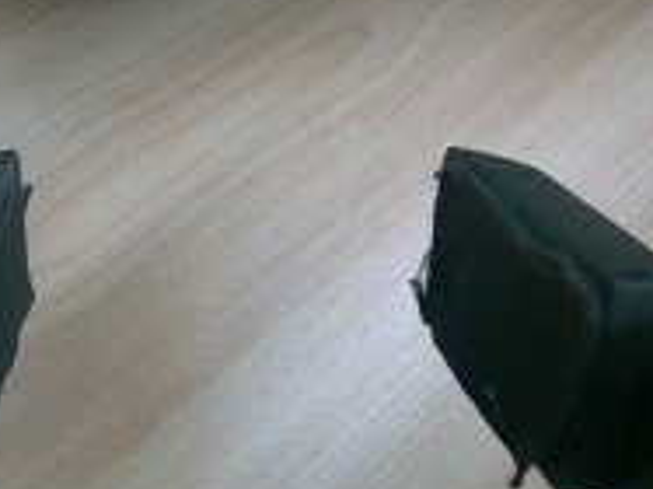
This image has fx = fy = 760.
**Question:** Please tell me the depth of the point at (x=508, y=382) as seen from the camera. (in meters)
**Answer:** 0.096 meters

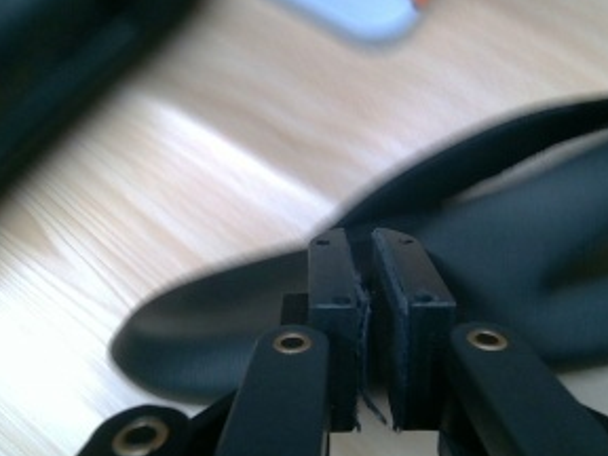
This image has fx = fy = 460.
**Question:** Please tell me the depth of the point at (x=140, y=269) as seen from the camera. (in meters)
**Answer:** 0.203 meters

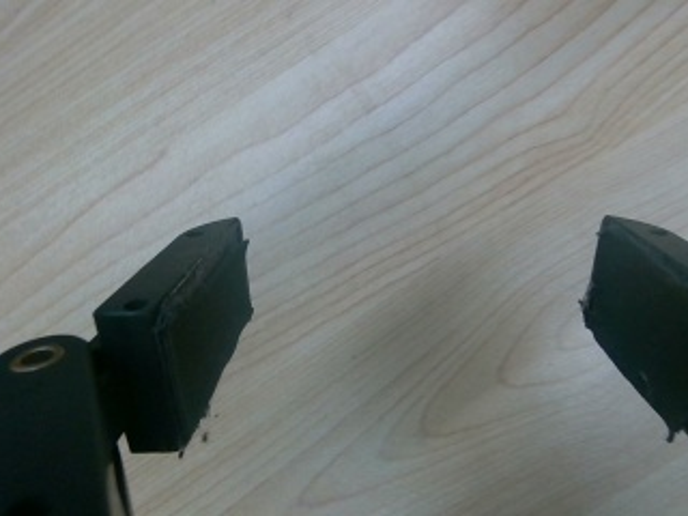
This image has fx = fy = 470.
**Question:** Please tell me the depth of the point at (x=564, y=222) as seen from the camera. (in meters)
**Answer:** 0.146 meters

